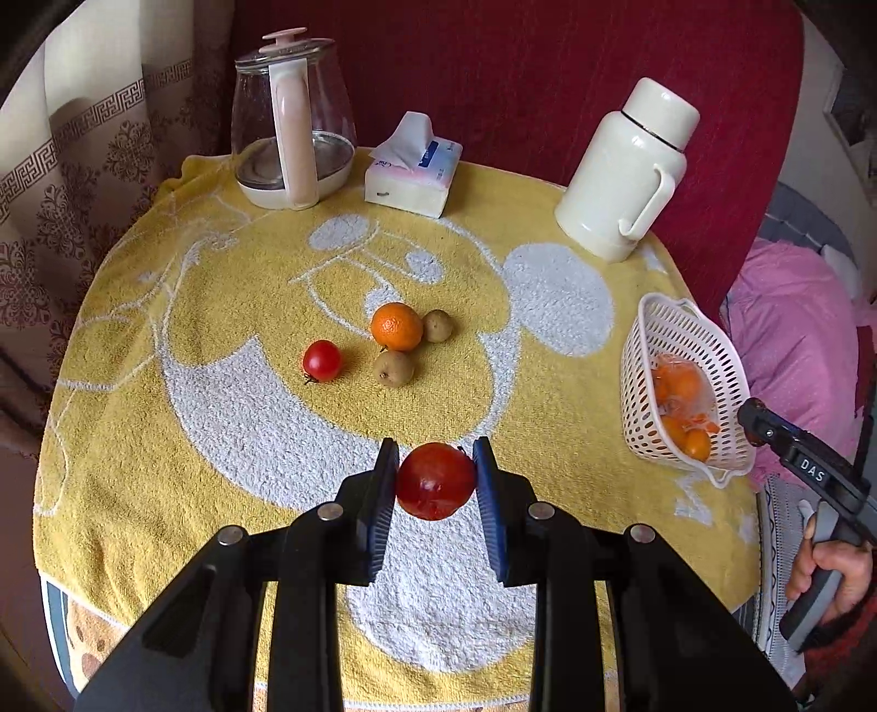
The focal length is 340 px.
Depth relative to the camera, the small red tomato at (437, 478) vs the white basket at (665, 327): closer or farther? Closer
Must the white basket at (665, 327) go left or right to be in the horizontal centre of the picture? Left
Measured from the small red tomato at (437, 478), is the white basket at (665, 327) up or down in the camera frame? Up
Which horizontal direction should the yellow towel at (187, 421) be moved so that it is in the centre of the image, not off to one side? Right
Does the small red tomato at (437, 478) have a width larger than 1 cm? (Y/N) Y
